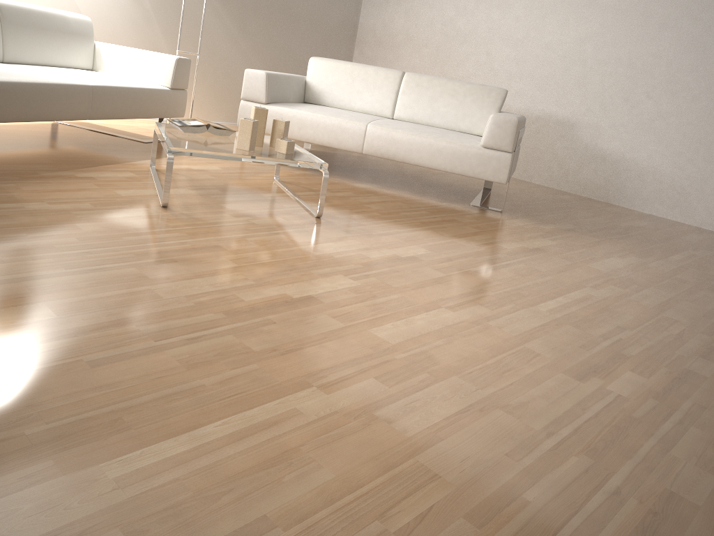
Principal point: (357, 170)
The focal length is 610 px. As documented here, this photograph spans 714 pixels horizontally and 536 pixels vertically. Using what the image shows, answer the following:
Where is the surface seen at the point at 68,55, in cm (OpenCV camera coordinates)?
(-179, -71, 379)

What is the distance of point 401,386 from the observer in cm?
138

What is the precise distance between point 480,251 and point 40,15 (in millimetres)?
2868

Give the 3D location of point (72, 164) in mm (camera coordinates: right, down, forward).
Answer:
(-1395, -29, 2990)

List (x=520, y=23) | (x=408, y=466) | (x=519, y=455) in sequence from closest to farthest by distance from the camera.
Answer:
(x=408, y=466) → (x=519, y=455) → (x=520, y=23)

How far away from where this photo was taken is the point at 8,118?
2.73 meters

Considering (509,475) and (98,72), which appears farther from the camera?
(98,72)

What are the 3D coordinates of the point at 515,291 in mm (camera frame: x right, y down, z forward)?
(573, 438, 2207)

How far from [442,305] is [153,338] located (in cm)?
92

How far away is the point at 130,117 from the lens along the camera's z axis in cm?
353

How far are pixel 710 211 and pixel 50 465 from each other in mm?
4567

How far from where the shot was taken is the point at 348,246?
2.40 meters

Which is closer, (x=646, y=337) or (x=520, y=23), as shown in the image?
(x=646, y=337)

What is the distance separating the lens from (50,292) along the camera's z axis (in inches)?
61.0

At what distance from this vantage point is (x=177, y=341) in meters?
1.41

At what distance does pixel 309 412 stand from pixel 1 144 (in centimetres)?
270

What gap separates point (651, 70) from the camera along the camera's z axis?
4644 mm

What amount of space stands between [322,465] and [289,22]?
532 cm

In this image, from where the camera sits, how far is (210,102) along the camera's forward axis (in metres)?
5.53

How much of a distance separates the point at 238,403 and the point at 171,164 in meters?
1.45

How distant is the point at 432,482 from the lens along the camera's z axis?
3.49 feet

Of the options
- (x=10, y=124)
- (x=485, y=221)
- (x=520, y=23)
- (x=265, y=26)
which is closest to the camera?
(x=485, y=221)

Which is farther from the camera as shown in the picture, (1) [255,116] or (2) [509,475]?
(1) [255,116]
